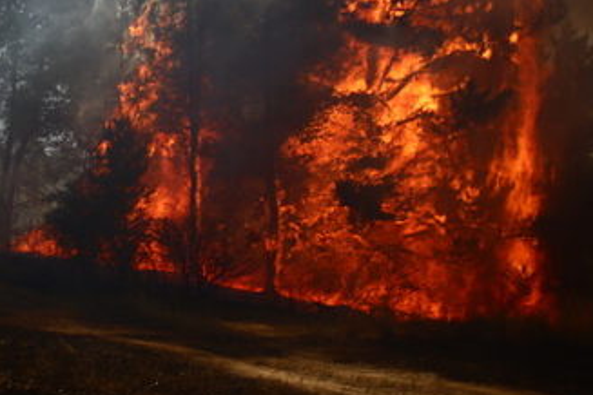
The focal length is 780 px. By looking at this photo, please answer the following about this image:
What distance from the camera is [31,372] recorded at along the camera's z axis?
11.2m

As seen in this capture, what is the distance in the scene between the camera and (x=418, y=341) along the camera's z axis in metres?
18.7

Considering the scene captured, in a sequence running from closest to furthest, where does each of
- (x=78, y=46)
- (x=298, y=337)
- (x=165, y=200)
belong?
(x=298, y=337) < (x=165, y=200) < (x=78, y=46)

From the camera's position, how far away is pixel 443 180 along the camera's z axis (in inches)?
1133

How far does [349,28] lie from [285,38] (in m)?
2.38

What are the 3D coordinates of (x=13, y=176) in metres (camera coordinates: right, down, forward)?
(-15.85, -1.05, 42.07)

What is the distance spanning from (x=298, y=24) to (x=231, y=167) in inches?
241

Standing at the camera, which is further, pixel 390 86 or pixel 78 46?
pixel 78 46

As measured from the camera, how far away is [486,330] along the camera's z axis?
18780mm

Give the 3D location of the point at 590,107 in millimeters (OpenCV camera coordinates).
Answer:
(11915, -3873, 35770)

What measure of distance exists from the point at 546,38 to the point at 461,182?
7.38 metres

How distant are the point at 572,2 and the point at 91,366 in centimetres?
3112

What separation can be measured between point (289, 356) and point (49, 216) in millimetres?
14557

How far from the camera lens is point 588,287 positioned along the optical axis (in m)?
29.6

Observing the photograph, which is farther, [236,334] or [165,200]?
[165,200]

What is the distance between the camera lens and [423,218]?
28835 millimetres

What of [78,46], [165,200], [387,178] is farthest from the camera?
[78,46]

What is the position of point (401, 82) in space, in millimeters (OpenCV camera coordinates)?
(3739, -4268, 29888)

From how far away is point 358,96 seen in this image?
95.8ft

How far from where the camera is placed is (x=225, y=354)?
53.3 feet

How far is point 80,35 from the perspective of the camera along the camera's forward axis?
42.0 meters

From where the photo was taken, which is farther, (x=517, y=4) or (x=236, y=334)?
(x=517, y=4)

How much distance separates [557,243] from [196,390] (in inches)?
822
